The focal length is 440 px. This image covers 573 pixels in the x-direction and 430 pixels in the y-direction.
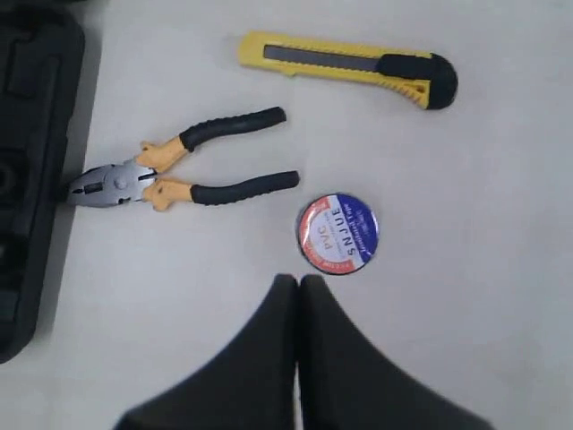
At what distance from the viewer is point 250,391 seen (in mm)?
63

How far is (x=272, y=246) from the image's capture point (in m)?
0.295

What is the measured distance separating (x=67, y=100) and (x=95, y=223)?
0.079m

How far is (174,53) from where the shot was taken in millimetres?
294

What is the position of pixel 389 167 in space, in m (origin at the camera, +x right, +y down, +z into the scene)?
(0.071, -0.020, 0.300)

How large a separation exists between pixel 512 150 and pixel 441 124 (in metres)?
0.051

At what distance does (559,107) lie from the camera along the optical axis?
1.005 feet

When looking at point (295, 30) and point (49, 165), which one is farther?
point (295, 30)

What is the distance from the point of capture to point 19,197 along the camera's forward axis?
10.67 inches

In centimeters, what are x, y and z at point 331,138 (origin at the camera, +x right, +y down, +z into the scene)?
(3.1, -4.0, 29.8)

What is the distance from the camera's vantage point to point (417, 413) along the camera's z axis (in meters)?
0.057

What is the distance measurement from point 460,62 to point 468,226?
0.113 m

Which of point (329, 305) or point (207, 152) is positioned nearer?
point (329, 305)

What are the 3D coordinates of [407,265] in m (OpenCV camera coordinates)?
(0.083, 0.046, 0.300)

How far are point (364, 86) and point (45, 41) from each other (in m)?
0.208

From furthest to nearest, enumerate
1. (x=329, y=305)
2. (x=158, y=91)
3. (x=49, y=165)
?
(x=158, y=91) > (x=49, y=165) > (x=329, y=305)

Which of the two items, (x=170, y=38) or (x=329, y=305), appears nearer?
(x=329, y=305)

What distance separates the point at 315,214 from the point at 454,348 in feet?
0.437

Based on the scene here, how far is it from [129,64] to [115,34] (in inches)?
0.84

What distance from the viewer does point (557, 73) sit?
1.011ft

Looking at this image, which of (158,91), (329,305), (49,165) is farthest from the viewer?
(158,91)

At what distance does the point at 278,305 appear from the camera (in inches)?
3.77

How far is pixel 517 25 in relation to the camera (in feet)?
1.014
